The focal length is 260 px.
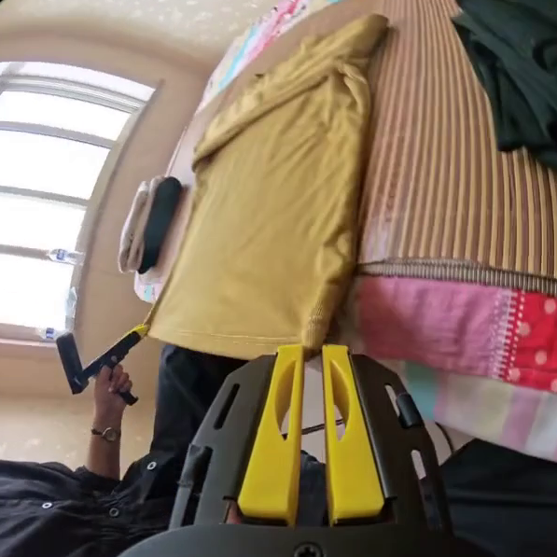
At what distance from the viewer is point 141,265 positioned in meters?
0.827

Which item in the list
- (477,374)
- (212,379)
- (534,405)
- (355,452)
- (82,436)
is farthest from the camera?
(82,436)

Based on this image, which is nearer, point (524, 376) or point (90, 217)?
point (524, 376)

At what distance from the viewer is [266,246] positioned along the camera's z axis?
12.61 inches

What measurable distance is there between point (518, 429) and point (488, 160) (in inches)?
7.90

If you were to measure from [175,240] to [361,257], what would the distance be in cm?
63.3

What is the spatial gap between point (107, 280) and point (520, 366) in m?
1.800

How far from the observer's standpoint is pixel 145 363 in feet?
5.250

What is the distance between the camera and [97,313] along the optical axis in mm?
1428

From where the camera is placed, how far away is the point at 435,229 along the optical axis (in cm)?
17.4

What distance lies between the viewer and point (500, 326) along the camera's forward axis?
0.126 metres

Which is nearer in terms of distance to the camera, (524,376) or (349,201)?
(524,376)

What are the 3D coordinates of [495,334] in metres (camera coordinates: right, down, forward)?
(0.138, 0.026, 0.128)

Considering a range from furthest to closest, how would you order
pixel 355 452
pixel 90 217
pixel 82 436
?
1. pixel 90 217
2. pixel 82 436
3. pixel 355 452

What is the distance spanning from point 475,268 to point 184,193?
0.845 metres

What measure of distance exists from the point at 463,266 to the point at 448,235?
2.7 centimetres

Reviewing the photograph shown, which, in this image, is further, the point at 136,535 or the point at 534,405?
the point at 136,535

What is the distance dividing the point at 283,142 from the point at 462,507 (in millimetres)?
464

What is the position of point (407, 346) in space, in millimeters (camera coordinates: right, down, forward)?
(101, 49, 184)

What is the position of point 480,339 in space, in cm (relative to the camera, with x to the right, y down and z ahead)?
(13.4, 3.2, 13.8)

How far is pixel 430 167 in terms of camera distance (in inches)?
7.68

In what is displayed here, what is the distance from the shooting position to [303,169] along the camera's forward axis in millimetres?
312

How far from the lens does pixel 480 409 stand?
0.451 ft
